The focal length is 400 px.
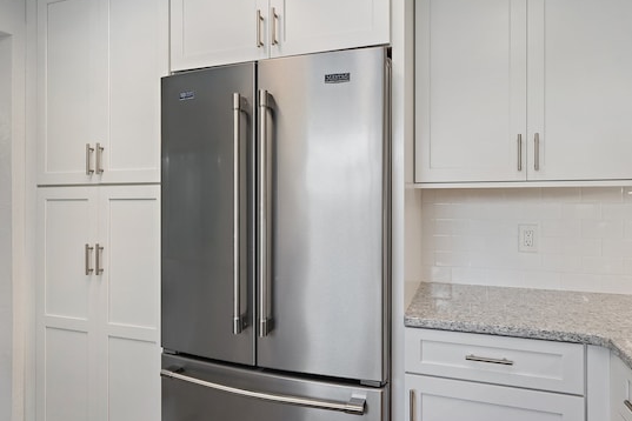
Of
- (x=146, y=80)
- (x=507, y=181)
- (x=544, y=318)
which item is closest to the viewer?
(x=544, y=318)

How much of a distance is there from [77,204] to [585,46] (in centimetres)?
234

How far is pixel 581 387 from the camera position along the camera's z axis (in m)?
1.19

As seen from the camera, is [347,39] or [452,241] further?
[452,241]

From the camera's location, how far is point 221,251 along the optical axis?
1.53 metres

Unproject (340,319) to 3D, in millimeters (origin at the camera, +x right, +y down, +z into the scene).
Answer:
(87, 375, 1376)

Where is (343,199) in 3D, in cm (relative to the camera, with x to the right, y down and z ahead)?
(9, -4, 138)

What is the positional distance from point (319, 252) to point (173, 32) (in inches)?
47.0

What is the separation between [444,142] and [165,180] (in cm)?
117

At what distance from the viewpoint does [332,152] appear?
54.8 inches

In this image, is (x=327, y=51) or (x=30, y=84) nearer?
(x=327, y=51)

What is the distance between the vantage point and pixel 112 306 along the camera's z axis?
1.94 meters

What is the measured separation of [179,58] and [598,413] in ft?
6.69

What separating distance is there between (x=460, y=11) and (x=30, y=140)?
2.16m

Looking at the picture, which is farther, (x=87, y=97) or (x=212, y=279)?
(x=87, y=97)

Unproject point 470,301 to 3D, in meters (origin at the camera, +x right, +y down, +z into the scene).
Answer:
(0.63, 0.37, 1.59)

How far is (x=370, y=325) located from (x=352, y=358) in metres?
0.13

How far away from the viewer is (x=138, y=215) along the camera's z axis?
1.89 m

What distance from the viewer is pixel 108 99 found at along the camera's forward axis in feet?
6.42

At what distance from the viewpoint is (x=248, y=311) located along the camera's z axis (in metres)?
1.49

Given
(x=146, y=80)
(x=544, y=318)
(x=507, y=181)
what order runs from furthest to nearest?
(x=146, y=80) > (x=507, y=181) > (x=544, y=318)

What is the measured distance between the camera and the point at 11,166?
2086 mm

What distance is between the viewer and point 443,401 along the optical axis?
1346mm
